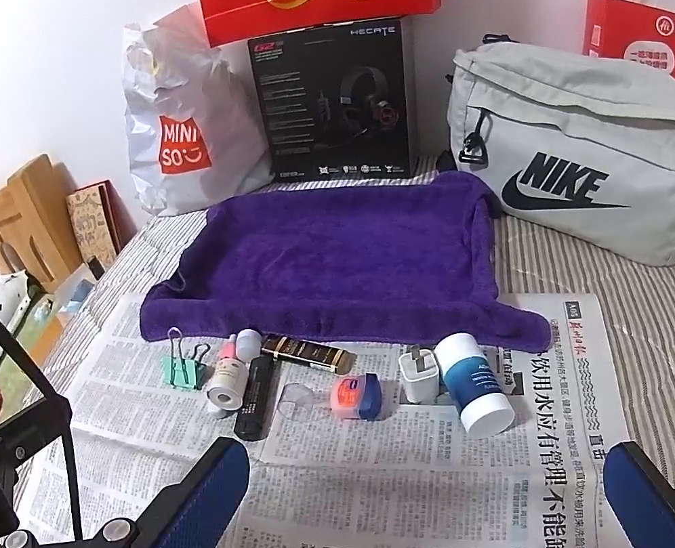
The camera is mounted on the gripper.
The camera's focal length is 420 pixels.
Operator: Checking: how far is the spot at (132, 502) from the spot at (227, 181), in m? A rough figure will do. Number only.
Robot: 0.46
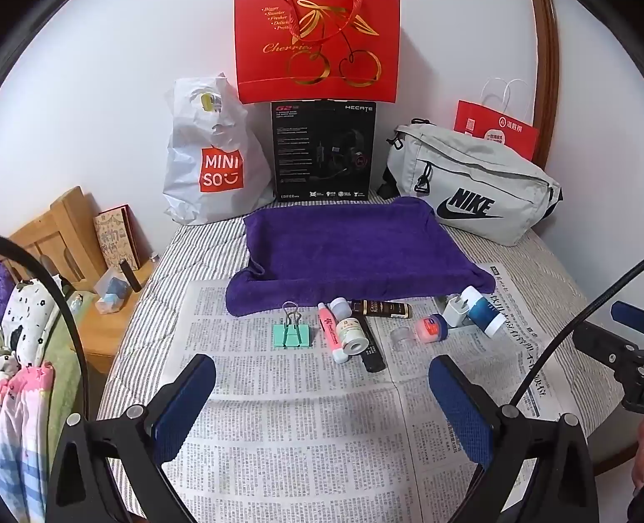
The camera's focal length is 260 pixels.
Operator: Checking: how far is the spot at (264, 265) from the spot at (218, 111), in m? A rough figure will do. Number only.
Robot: 0.26
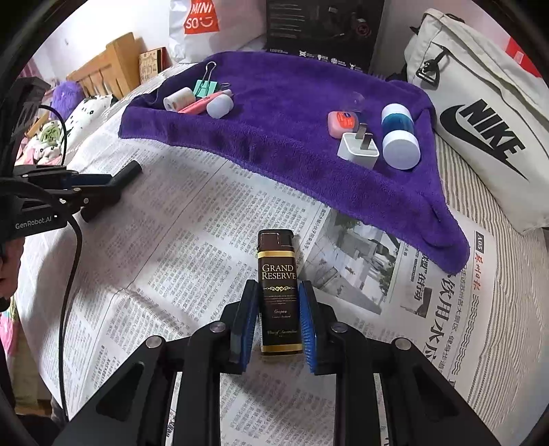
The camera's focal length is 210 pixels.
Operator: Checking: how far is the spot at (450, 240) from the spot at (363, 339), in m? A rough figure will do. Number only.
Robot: 0.10
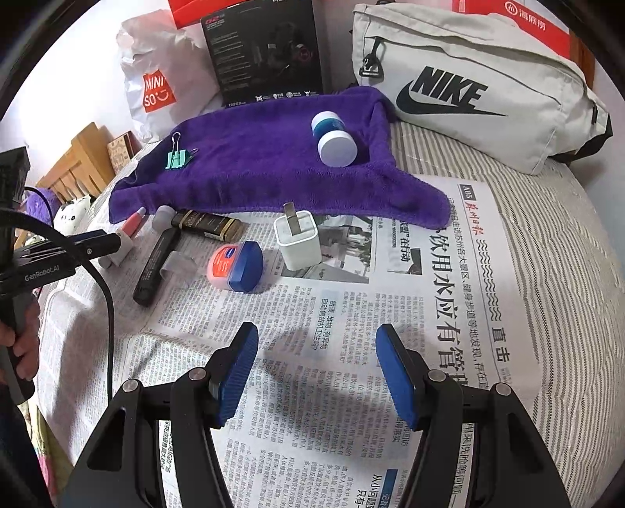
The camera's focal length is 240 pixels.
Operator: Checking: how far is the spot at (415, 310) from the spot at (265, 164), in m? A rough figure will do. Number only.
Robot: 0.21
